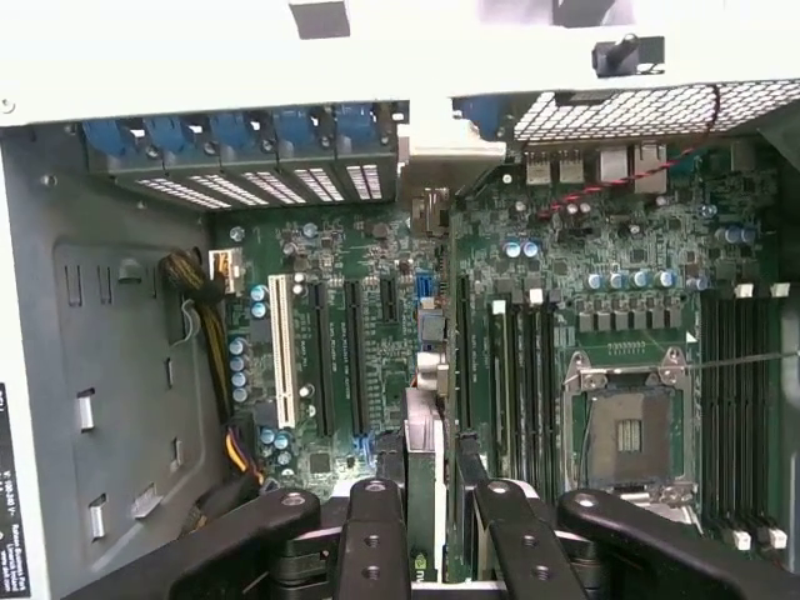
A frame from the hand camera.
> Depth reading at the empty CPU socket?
28.7 cm
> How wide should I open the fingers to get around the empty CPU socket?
4.8 cm
